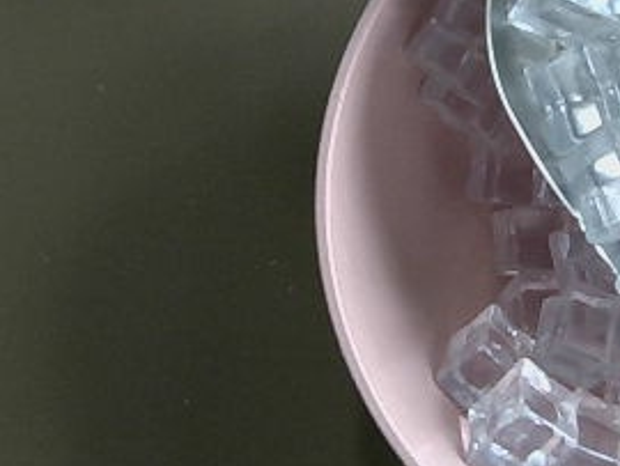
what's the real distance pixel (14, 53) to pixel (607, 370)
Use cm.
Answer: It's about 22.7 centimetres.
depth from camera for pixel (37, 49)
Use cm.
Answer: About 37.8 centimetres.
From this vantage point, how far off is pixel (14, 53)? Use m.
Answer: It's 0.379 metres away.
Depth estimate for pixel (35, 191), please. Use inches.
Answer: It's 14.8 inches away.
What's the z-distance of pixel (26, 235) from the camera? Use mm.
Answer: About 375 millimetres from the camera.
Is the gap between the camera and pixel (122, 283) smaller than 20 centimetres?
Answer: nope
